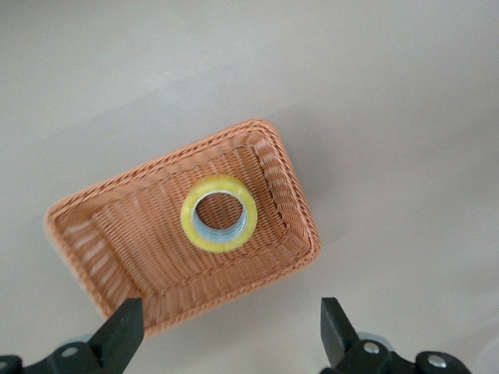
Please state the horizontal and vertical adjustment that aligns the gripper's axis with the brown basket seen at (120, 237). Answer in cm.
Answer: Go 20.0 cm left and 4.0 cm down.
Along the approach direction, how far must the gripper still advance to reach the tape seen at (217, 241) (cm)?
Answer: 29.0 cm forward.
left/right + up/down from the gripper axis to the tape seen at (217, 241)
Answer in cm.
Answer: The gripper should go 4.3 cm left and 4.0 cm down.
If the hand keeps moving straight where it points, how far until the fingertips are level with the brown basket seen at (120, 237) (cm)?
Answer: 31.4 cm ahead.
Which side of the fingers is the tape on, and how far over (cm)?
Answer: Close to 4.3 cm left.
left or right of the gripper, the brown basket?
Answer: Confirmed: left.
